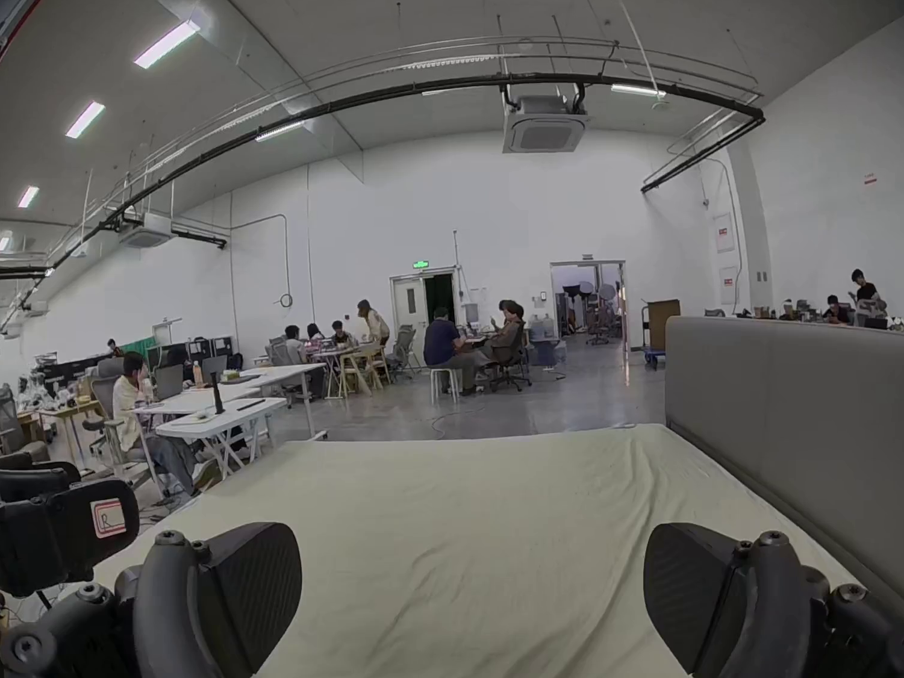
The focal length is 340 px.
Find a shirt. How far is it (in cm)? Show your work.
Location: (441, 337)
Endpoints: (434, 366), (445, 319)
Span in pixels = sqrt((445 - 434)**2 + (366 - 319)**2) = 48 px
True span ~ 60.1 cm
Depth = focal length * true span / span in pixels = 340 * 60.1 / 48 = 425.7 cm
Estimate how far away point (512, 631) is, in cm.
50.9
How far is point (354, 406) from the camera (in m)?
4.578
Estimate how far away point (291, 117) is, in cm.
295.4
